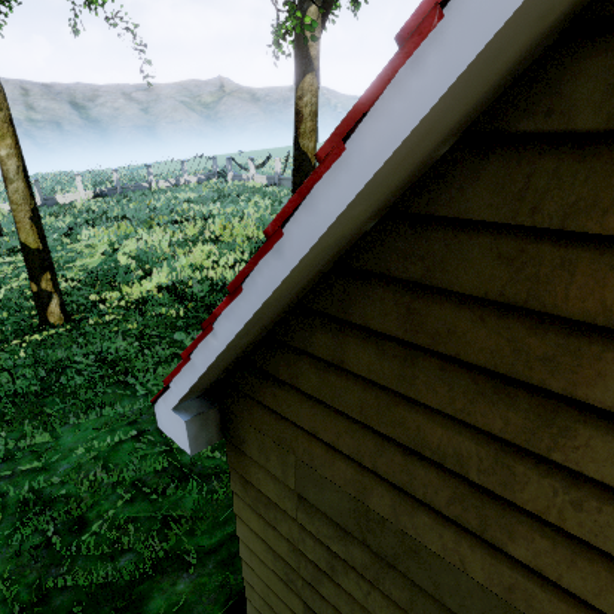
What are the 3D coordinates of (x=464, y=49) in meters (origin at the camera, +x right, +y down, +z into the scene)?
(0.36, -0.59, 1.20)

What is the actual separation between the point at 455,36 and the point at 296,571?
10.5ft

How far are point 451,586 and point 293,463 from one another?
1066 mm

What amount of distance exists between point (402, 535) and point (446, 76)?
77.3 inches

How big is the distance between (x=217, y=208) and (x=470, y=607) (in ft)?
98.2

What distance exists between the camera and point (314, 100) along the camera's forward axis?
48.9 ft

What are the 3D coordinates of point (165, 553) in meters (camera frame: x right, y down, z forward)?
(-1.88, 3.28, 5.90)

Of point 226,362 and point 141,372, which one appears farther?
point 141,372

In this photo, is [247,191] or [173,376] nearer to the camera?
[173,376]

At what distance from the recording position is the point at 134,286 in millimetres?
16032

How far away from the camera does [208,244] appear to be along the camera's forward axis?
68.3 feet

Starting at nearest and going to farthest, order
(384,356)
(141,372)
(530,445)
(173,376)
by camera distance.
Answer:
1. (530,445)
2. (384,356)
3. (173,376)
4. (141,372)

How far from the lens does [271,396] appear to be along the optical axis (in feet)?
9.19

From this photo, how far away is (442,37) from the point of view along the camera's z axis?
1.23 meters

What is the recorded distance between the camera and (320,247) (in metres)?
1.82

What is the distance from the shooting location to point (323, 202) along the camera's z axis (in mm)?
1654

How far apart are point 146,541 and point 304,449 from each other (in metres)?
4.84

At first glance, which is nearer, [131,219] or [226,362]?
[226,362]

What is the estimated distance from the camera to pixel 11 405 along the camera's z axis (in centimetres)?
959

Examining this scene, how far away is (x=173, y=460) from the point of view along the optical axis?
7860 millimetres

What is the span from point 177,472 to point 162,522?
1.10 metres

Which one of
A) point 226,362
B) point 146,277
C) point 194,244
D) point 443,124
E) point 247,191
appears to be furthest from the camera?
point 247,191

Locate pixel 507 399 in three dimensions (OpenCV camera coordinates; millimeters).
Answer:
(689, 328, 1689)
